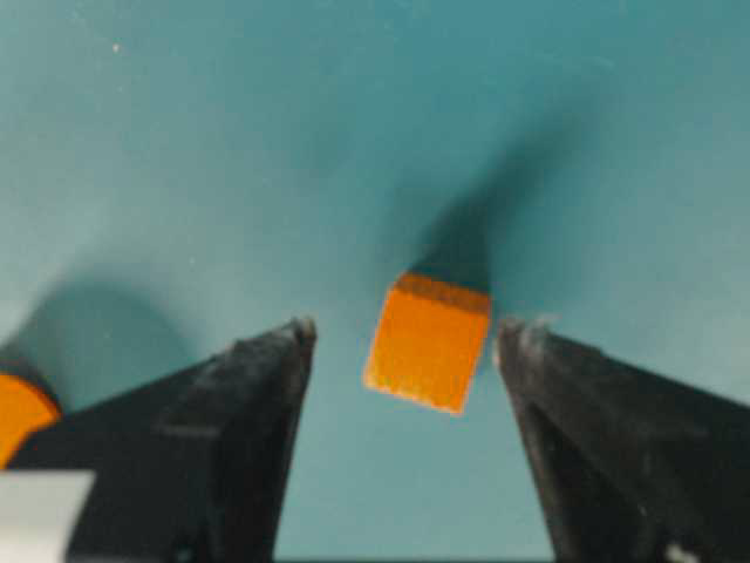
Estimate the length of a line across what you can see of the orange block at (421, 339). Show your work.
True size: about 2.1 cm
Edge pixels: (378, 326), (479, 357)
Size in pixels = sqrt((479 - 378)^2 + (357 - 326)^2) = 106 px
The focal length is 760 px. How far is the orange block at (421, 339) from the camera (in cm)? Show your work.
Depth = focal length * true size / size in pixels = 760 * 2.1 / 106 = 15.1 cm
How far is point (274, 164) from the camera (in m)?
0.178
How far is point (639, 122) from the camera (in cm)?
16.0
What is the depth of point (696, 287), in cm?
16.6
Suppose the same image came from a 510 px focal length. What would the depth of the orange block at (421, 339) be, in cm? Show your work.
Depth = focal length * true size / size in pixels = 510 * 2.1 / 106 = 10.1 cm
